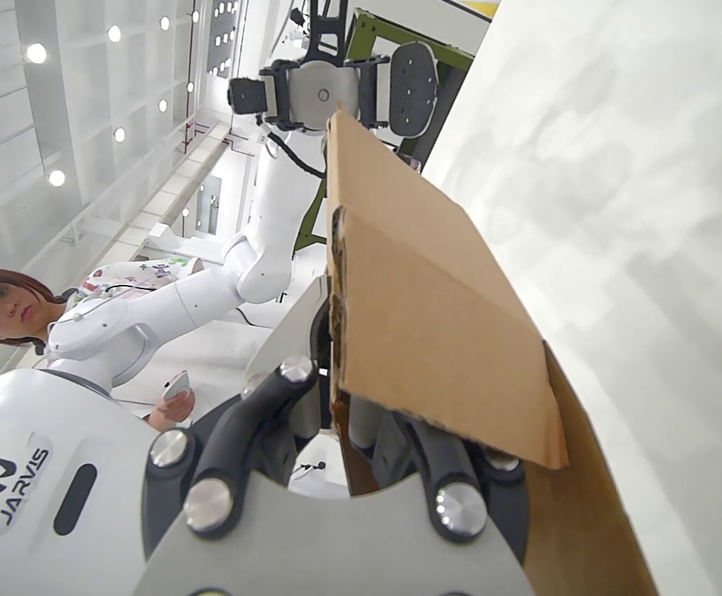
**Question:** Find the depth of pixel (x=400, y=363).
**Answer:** approximately 0.072 metres

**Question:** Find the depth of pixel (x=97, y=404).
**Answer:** approximately 0.404 metres

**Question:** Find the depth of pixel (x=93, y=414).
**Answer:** approximately 0.388 metres

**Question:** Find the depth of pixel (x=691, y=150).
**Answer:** approximately 0.200 metres

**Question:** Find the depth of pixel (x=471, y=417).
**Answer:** approximately 0.076 metres

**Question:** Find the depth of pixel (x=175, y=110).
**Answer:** approximately 6.131 metres

